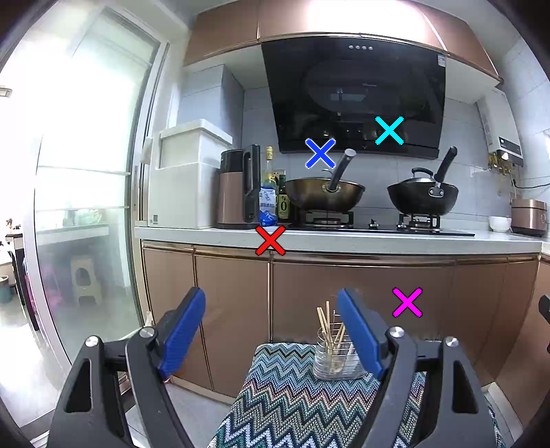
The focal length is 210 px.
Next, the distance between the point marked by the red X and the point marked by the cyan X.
849 mm
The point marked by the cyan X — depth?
855 mm
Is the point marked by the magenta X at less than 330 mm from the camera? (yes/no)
no
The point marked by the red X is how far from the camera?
577 mm
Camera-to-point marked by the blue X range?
1074 mm
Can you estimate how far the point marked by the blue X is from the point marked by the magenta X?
864 mm
